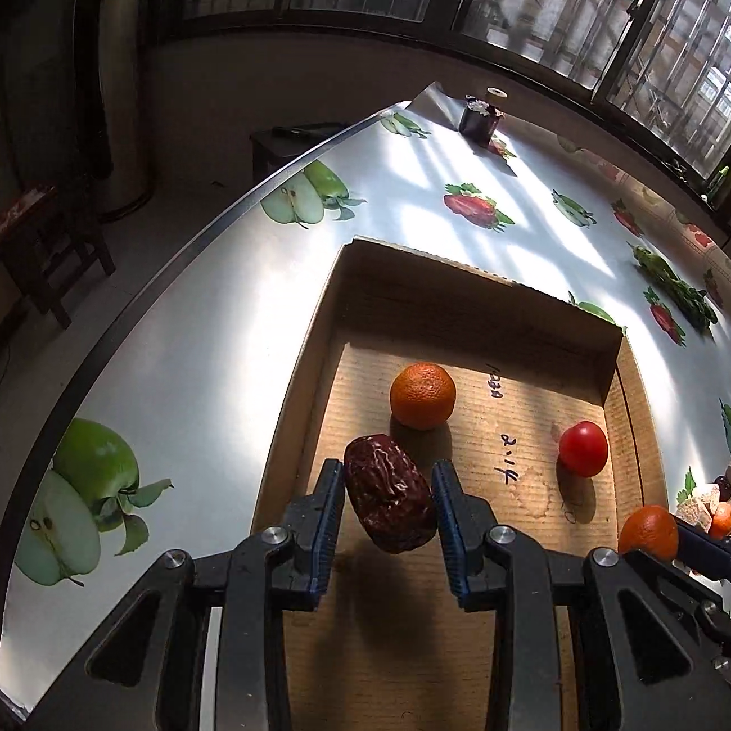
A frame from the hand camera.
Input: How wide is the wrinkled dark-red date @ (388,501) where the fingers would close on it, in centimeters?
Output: 2.4 centimeters
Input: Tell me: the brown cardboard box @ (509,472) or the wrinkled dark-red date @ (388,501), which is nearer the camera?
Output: The wrinkled dark-red date is closest.
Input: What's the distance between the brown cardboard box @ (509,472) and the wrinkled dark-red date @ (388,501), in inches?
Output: Approximately 3.8 inches.
